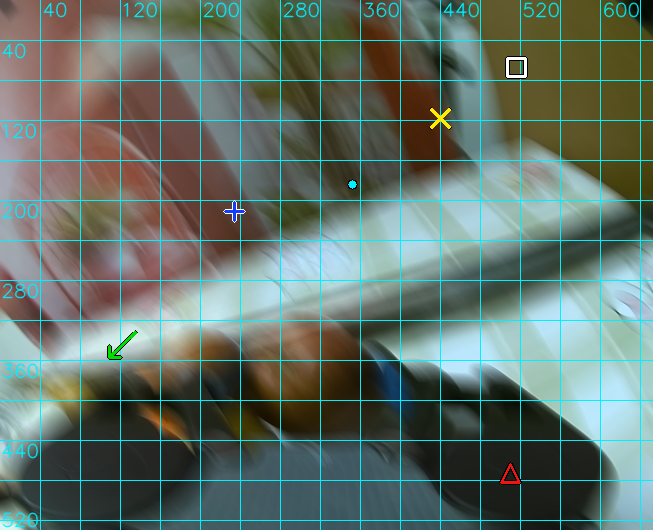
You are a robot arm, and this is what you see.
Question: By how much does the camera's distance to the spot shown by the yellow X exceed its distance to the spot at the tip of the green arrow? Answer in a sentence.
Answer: The distance from the camera to the spot shown by the yellow X exceeds that to the spot at the tip of the green arrow by 0.119 metres.

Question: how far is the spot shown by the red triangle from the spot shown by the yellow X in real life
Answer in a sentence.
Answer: The spot shown by the red triangle lies at a distance from the spot shown by the yellow X of about 0.553 metres.

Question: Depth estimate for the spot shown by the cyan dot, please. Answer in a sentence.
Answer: In this image, the depth of the spot shown by the cyan dot is roughly 0.515 metres.

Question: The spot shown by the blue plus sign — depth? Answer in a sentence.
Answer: In this image, the depth of the spot shown by the blue plus sign is roughly 0.531 metres.

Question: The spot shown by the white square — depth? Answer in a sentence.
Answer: In camera coordinates, the spot shown by the white square has a depth of 0.233 metres.

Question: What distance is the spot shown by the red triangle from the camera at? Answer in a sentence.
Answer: Looking through the camera, the spot shown by the red triangle is about 0.042 metres away.

